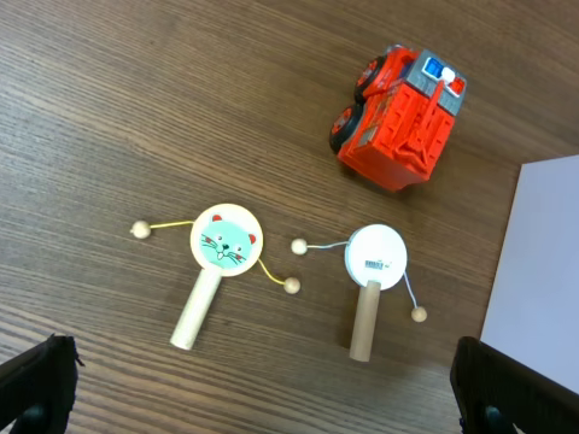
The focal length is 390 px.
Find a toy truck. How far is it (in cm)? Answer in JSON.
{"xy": [391, 130], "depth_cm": 23.6}
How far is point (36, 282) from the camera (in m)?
0.248
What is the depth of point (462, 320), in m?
0.322
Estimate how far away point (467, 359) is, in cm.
8.9
